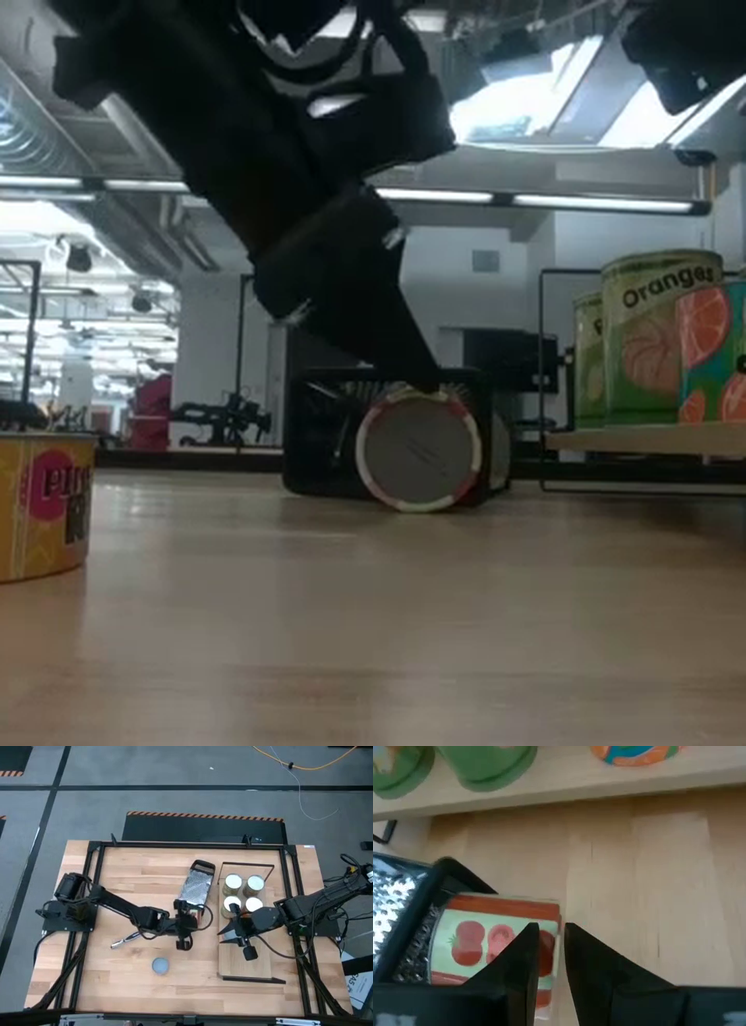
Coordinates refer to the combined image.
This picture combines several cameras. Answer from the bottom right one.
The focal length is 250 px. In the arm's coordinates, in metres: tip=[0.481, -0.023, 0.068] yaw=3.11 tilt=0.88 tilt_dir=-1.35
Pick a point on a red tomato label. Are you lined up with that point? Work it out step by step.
Red tomato label: at (497, 944)
Going straight down, the gripper lands at: (551, 934)
Offset right in the picture ≈ -0.025 m
Offset up in the picture ≈ -0.003 m
Picture right, in the arm's axes = (cos(yaw), sin(yaw)) = (cos(3.11), sin(3.11)) = (-1.000, 0.032)
Picture up, in the arm's axes = (-sin(yaw), cos(yaw)) = (-0.032, -1.000)
Move = offset right * picture right + offset up * picture up = -0.025 * (-1.000, 0.032) + (-0.003) * (-0.032, -1.000) = (0.025, 0.002) m
Goal = tip + move = (0.481, -0.023) + (0.025, 0.002) = (0.506, -0.021) m
Distance to move = sqrt(0.025^2 + 0.002^2) = 0.025 m
Lined up (within 0.02 m)? 0.025 >= 0.02, so no
